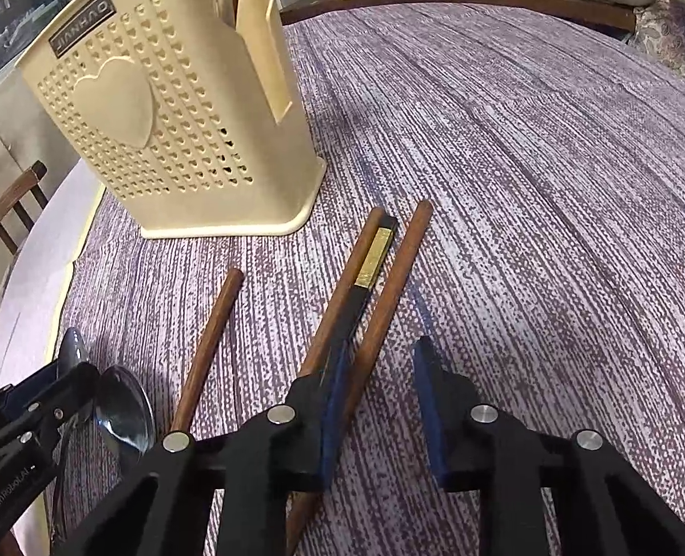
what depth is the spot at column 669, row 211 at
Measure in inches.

5.0

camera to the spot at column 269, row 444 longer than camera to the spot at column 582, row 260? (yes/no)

no

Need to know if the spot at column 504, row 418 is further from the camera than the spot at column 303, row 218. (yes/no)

no

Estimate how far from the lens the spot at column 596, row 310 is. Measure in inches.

4.5

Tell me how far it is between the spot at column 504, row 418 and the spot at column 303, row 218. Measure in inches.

5.5

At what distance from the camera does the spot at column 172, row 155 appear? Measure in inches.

5.9

